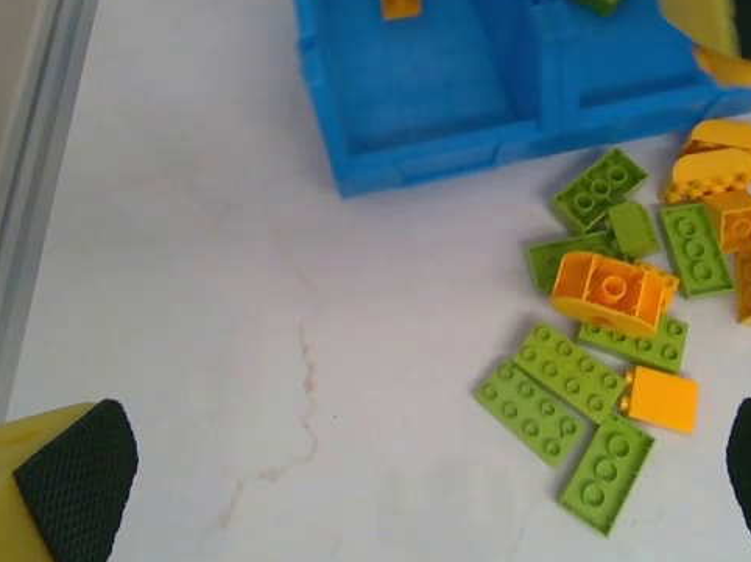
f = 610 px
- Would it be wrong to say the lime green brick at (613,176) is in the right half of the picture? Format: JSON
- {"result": "no"}
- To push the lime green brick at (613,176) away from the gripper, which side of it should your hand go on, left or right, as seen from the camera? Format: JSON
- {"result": "left"}
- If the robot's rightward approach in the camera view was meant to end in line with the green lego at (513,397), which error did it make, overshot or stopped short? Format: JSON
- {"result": "stopped short"}
